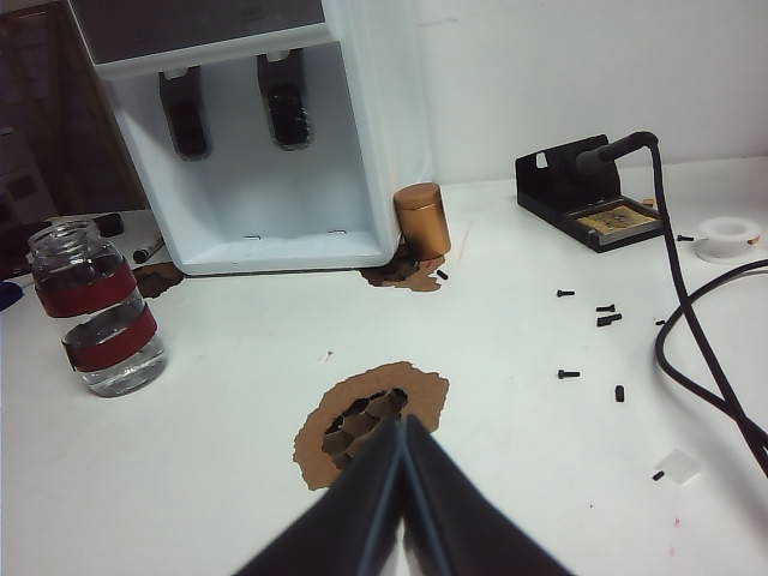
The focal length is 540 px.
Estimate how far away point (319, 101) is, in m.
0.49
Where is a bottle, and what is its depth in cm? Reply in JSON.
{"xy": [87, 288], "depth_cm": 39.0}
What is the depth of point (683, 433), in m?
0.31
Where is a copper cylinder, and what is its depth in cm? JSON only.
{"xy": [420, 201], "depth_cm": 53.1}
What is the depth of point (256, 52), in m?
0.45
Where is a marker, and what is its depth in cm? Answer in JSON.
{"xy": [145, 252], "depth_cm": 68.4}
